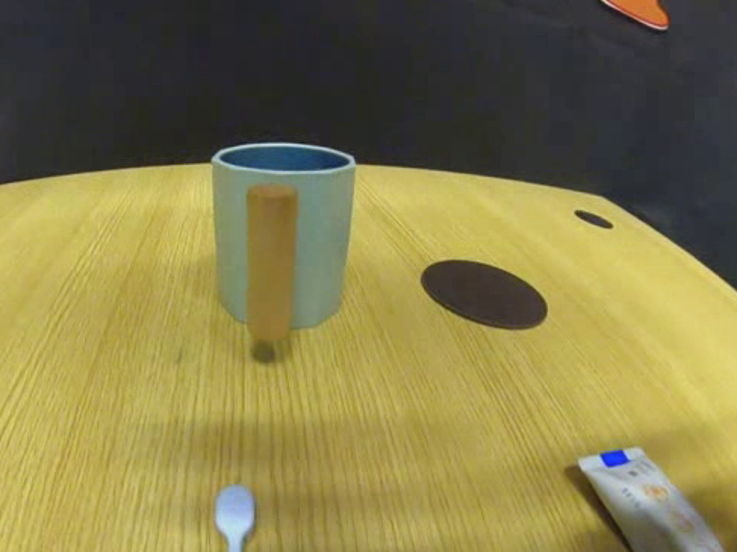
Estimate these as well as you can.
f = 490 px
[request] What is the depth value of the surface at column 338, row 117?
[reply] 60.5 cm.
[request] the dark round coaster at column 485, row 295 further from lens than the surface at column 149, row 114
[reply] No.
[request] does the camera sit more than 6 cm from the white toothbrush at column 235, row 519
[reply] Yes.
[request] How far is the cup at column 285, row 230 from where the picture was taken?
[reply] 21.5 cm.
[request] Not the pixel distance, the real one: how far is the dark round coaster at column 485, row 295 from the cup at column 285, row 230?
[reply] 19.5 cm.
